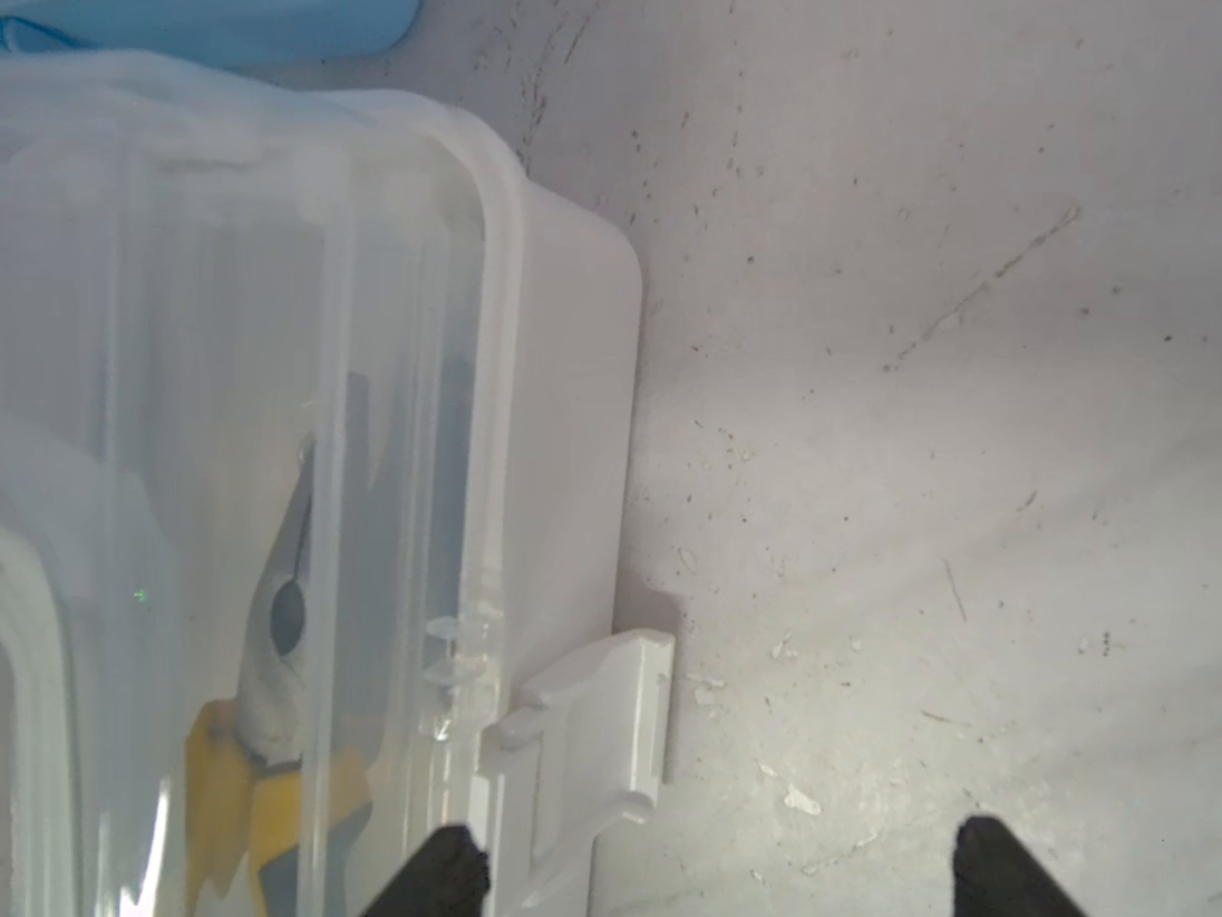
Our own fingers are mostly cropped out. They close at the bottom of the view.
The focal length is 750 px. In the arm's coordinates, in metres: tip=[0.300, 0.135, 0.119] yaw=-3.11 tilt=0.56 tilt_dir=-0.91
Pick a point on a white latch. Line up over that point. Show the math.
White latch: at (589, 744)
Spot straight below the gripper: (853, 644)
Offset right in the image ≈ -0.057 m
Offset up in the image ≈ -0.018 m
Image right, in the arm's axes = (cos(yaw), sin(yaw)) = (cos(-3.11), sin(-3.11)) = (-1.000, -0.032)
Image up, in the arm's axes = (-sin(yaw), cos(yaw)) = (0.032, -1.000)
Move = offset right × image right + offset up × image up = -0.057 × (-1.000, -0.032) + (-0.018) × (0.032, -1.000) = (0.056, 0.020) m
Goal = tip + move = (0.300, 0.135) + (0.056, 0.020) = (0.356, 0.155) m
Length of the move = √(0.056² + 0.020²) = 0.059 m
Lined up already (within 0.02 m)? 0.059 ≥ 0.02, so no
